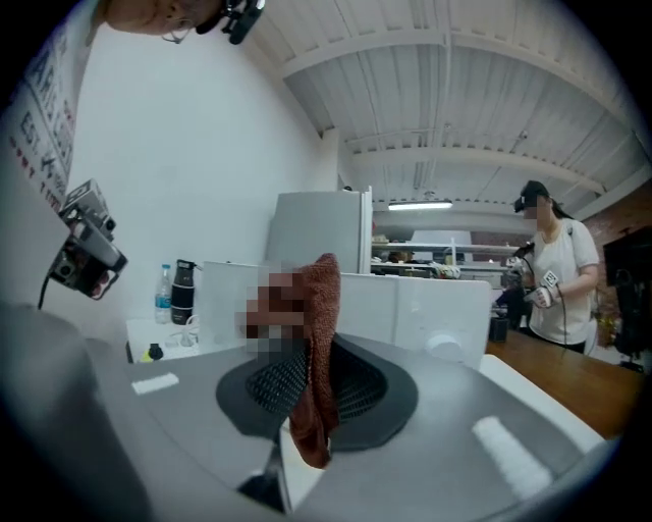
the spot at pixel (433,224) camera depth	334.1 cm
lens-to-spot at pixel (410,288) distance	13.6 cm
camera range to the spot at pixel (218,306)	24.4 cm
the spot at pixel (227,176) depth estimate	68.8 cm
